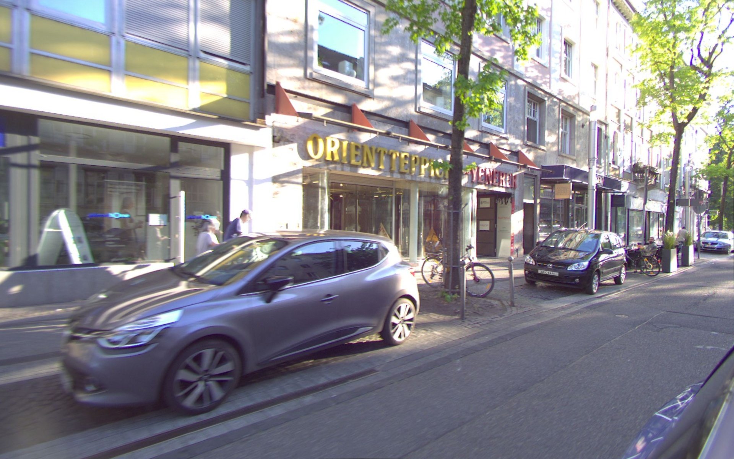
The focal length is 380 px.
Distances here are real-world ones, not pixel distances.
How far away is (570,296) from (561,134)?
13.3 meters

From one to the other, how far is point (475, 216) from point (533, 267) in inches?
324

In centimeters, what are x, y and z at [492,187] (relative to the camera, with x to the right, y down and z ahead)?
(529, -145, 1543)

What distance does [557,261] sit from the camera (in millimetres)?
9688

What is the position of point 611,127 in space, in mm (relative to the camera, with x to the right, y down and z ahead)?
(15869, -5997, 24115)

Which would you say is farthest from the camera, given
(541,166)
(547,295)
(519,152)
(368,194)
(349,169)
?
(368,194)

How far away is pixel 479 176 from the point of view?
47.6ft

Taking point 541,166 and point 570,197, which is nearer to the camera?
point 541,166

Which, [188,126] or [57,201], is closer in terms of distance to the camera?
[188,126]

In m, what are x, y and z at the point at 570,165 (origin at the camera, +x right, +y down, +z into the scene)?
(9.56, -2.65, 17.44)

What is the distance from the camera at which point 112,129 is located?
747 centimetres

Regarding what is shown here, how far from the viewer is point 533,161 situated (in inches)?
658

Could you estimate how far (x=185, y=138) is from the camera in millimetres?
7797

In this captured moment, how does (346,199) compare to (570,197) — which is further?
(570,197)

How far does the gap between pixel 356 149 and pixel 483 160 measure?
6407 mm

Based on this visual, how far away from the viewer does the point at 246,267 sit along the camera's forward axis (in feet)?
12.2

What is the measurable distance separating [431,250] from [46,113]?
7671 millimetres

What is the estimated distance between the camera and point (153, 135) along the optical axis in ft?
26.0

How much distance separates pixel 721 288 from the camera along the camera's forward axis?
374 inches

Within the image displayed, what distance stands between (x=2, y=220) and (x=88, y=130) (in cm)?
222

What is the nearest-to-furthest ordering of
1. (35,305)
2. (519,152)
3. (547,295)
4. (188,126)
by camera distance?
1. (35,305)
2. (188,126)
3. (547,295)
4. (519,152)

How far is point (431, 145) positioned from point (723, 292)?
833cm

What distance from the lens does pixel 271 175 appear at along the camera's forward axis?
8.95 meters
